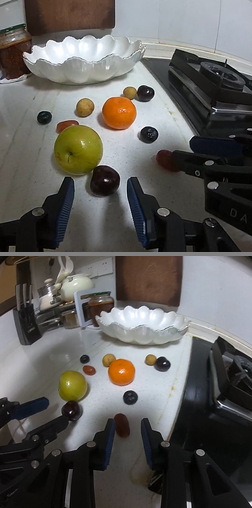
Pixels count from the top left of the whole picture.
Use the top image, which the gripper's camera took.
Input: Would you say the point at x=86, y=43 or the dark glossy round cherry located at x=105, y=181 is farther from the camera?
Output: The point at x=86, y=43.
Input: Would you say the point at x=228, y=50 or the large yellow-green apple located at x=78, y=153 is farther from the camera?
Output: The point at x=228, y=50.
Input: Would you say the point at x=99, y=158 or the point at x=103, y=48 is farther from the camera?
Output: The point at x=103, y=48.
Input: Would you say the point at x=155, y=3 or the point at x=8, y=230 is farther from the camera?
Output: The point at x=155, y=3.
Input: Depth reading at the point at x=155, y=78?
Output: 368 mm.
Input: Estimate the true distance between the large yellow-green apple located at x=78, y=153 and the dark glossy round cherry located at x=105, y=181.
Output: 33 mm.
